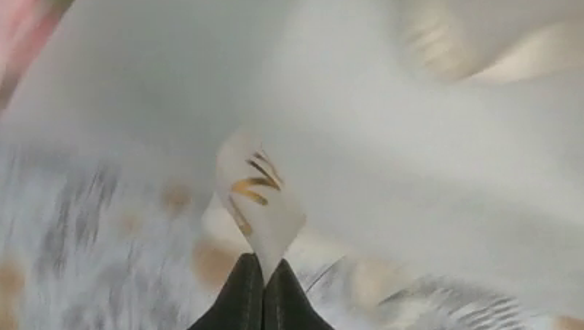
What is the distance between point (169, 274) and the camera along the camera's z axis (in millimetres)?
427

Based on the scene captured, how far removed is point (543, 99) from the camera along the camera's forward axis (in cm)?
38.1

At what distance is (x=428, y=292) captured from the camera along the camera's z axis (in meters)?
0.405

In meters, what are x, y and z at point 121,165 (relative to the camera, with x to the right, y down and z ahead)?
(-0.115, 0.000, 0.420)

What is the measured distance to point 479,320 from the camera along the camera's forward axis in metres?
0.403

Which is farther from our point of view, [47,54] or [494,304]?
[494,304]

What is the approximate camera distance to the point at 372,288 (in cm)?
41.0

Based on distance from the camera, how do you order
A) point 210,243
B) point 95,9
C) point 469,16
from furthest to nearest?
point 210,243, point 469,16, point 95,9

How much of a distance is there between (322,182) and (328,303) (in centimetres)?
8.4

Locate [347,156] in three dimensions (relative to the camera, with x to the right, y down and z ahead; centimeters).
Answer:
(3.4, -0.5, 38.6)

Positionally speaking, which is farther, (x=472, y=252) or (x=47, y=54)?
(x=472, y=252)

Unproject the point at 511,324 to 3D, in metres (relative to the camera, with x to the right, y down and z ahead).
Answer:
(0.141, 0.103, 0.401)

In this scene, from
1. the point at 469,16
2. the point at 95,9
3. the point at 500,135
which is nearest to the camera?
the point at 95,9

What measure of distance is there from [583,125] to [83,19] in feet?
0.964

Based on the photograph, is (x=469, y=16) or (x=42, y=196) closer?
(x=469, y=16)

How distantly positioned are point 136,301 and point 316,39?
222 mm

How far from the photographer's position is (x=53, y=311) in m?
0.442

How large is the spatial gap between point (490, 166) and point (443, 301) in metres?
0.092

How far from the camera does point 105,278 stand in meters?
0.433

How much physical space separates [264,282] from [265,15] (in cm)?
24.2

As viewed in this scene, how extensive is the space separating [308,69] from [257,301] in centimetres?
26.2

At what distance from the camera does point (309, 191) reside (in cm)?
39.5

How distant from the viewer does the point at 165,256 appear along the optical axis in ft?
1.396
